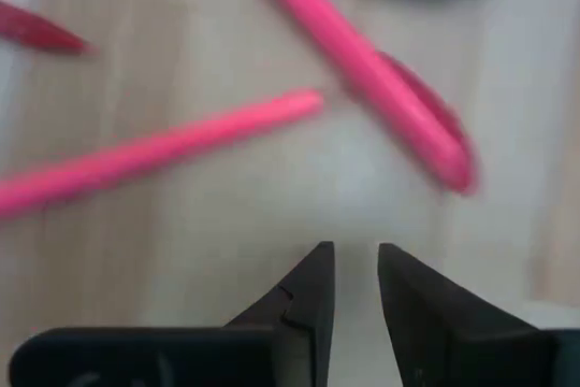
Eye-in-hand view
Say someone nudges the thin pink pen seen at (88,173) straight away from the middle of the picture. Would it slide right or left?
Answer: left
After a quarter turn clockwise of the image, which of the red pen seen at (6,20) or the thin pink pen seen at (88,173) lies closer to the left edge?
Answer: the thin pink pen
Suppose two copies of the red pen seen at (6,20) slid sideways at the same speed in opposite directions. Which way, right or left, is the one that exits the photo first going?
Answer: left
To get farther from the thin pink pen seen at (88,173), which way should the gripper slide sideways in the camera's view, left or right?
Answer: right
